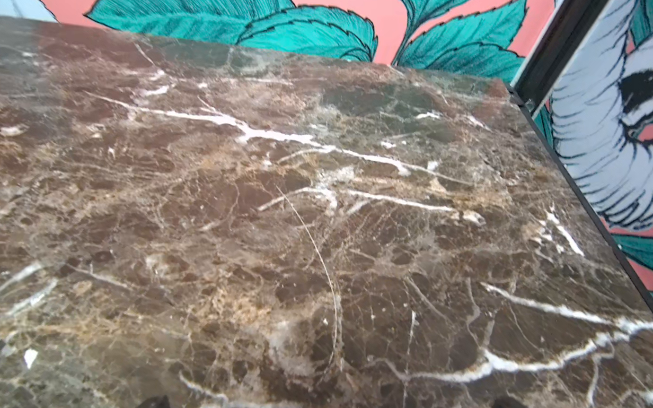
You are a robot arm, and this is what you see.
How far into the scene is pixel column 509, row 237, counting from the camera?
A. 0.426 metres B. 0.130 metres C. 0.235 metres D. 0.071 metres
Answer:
C. 0.235 metres
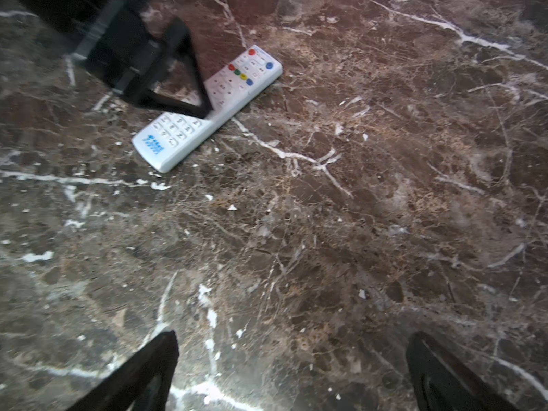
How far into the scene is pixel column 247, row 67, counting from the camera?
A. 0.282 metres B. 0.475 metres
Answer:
A. 0.282 metres
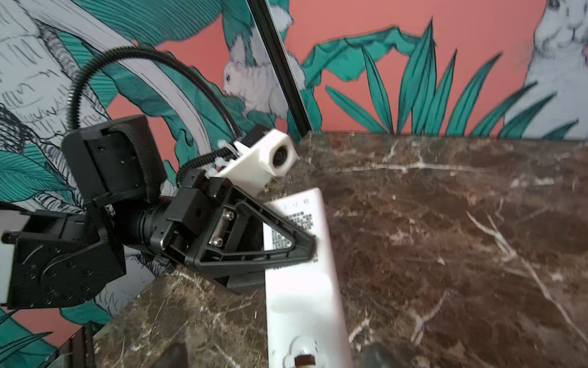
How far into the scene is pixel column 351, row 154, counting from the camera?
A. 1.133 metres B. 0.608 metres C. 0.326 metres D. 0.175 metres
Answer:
B. 0.608 metres
